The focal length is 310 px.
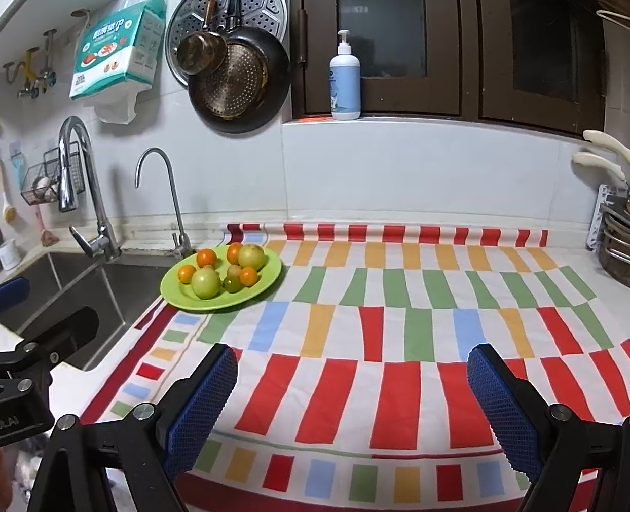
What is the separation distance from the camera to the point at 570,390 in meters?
0.245

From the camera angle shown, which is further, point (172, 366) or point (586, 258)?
point (586, 258)

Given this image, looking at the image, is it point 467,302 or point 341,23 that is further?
point 341,23

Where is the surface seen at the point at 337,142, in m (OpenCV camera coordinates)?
(0.041, -0.222, 0.586)

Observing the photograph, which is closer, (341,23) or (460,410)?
(460,410)

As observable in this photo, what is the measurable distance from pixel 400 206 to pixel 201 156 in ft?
1.484

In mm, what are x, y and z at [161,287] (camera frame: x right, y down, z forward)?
(-266, 53, 494)

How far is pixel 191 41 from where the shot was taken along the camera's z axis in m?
0.444

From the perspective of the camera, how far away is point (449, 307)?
420 mm

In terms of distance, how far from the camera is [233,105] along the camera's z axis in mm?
546

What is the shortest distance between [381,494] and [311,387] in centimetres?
14.3

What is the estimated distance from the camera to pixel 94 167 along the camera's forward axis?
2.027 ft

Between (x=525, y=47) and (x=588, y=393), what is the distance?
0.681 meters

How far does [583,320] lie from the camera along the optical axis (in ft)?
1.104

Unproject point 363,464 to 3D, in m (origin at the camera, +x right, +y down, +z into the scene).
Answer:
(0.037, 0.185, 0.230)

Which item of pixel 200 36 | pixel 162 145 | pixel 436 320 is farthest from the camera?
pixel 162 145

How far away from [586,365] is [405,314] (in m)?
0.269

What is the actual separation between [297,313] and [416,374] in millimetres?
191

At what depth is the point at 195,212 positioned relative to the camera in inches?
28.39

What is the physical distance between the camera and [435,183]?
1.907 ft

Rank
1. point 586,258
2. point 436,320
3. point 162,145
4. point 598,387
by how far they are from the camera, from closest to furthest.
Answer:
point 598,387
point 436,320
point 586,258
point 162,145

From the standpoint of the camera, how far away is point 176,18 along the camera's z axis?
0.502 meters

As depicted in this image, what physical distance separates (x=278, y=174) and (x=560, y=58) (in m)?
0.715
